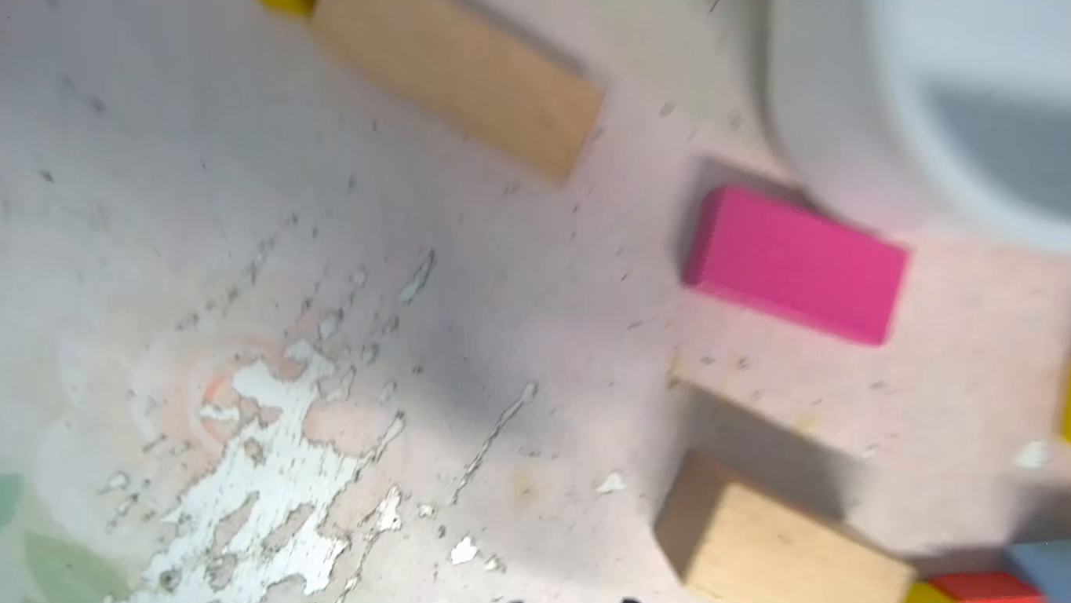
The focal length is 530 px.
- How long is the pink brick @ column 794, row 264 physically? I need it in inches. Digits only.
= 2.4
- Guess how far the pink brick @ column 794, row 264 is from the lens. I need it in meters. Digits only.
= 0.147
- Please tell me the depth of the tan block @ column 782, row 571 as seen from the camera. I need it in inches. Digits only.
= 5.5
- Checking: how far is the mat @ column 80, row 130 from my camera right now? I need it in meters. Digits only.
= 0.135
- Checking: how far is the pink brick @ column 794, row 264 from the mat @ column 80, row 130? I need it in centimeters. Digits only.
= 19.2
